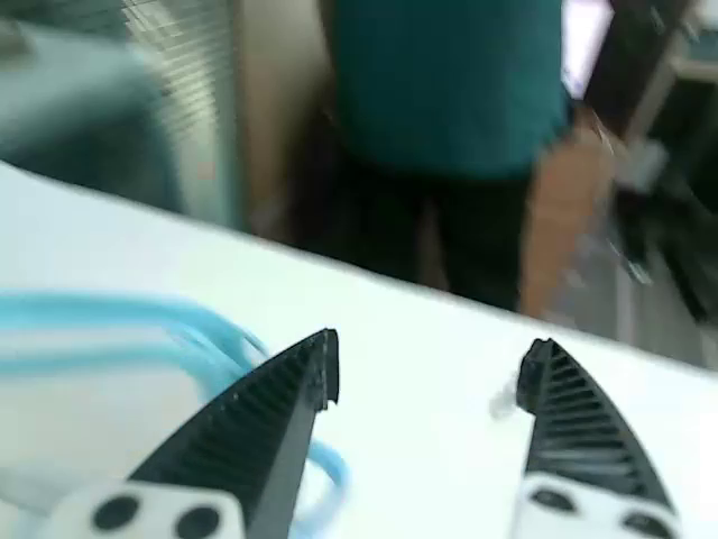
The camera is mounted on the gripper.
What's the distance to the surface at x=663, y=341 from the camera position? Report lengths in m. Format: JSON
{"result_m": 1.389}
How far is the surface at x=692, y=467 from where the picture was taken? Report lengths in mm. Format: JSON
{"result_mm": 369}
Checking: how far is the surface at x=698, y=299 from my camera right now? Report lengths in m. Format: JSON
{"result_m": 1.513}
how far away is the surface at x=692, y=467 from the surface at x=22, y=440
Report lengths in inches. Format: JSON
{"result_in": 18.4}
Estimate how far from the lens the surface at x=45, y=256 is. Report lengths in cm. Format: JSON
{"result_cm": 46.5}
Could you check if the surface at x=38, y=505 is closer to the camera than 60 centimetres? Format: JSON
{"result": true}
